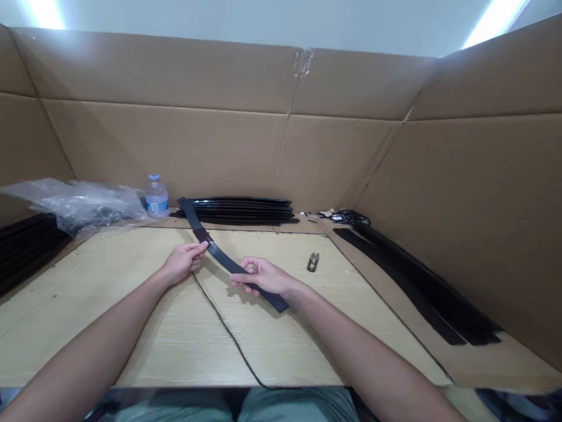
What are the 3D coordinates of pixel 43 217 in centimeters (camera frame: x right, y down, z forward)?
(-64.0, 2.4, 36.2)

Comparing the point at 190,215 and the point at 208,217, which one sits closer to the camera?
the point at 190,215

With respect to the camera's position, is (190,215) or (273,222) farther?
(273,222)

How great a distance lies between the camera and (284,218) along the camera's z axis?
0.719 meters

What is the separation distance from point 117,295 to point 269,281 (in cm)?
29.7

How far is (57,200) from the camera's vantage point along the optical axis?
1.200 ft

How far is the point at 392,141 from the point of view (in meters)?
0.702

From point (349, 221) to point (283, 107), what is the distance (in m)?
0.560

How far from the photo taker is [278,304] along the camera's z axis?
1.100 ft

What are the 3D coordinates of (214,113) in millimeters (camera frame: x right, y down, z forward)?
(-192, -382, 513)

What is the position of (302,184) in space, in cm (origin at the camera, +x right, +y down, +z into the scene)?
(7.4, -13.5, 75.2)

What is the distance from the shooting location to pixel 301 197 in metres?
0.790

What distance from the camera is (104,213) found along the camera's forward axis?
0.456 m

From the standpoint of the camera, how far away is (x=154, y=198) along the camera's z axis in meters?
0.535

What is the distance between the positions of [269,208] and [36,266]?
0.656 m

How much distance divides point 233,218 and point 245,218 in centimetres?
4.6

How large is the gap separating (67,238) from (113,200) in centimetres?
17.8

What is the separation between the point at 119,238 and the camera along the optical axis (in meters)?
0.430

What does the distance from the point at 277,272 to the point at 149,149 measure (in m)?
0.619

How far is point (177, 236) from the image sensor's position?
494 millimetres
